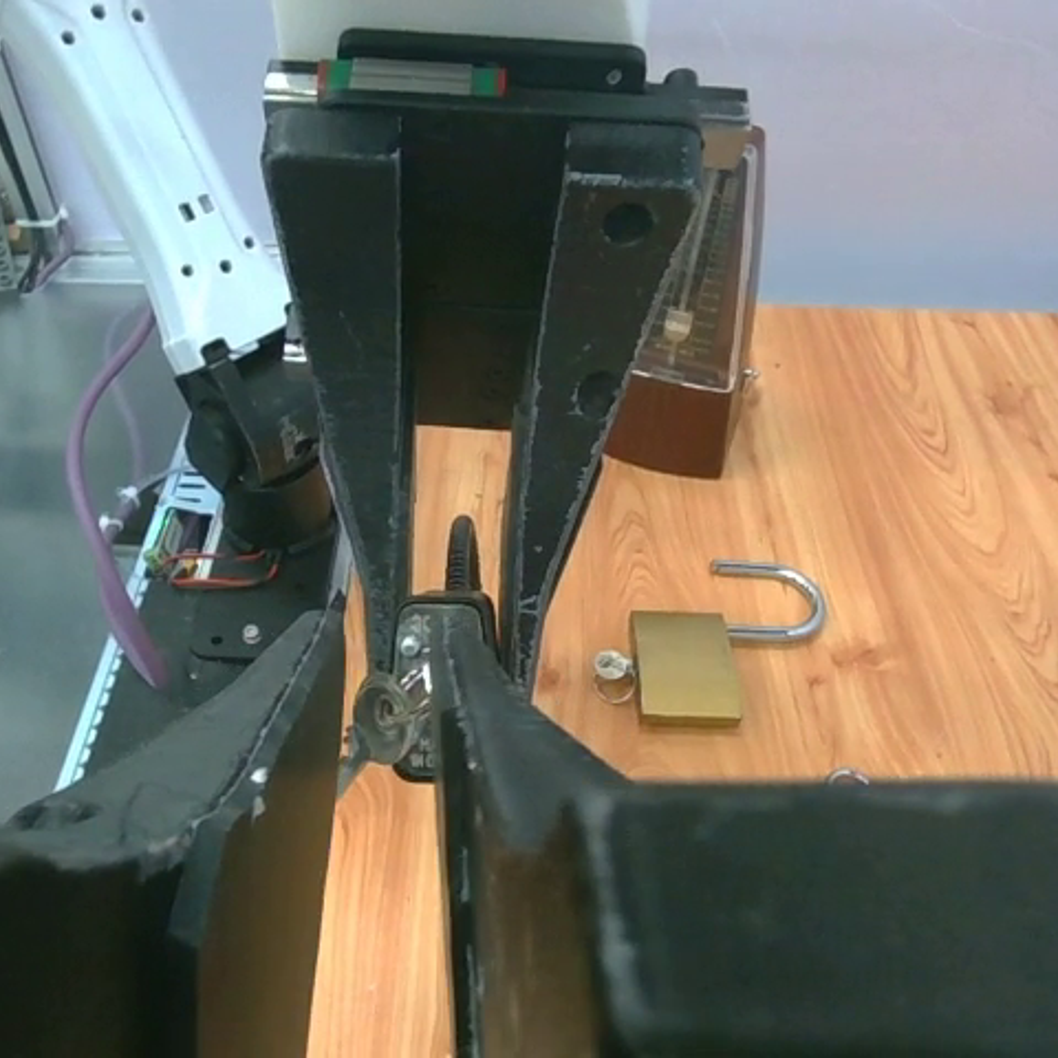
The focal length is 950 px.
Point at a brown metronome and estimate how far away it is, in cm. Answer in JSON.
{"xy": [675, 424], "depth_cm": 58.2}
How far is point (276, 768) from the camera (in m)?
0.09
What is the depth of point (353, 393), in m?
0.17
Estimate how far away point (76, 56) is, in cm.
41.4
